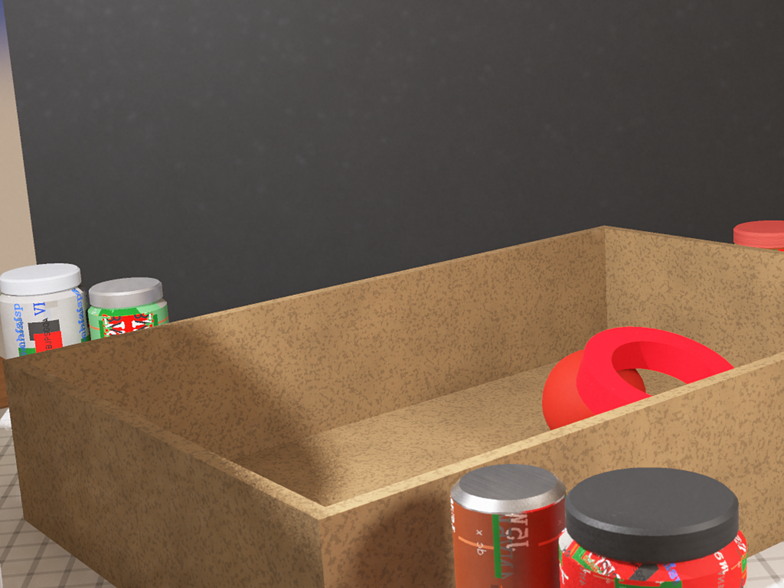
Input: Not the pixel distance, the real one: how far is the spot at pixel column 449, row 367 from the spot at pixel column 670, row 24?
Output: Straight line: 20.1 inches.
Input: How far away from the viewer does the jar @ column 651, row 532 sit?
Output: The depth is 20.5 inches.
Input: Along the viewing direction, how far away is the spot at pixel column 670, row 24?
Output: It's about 56.3 inches away.
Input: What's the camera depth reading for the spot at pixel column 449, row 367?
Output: Close to 45.8 inches.
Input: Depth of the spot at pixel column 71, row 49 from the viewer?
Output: 54.9 inches, roughly.
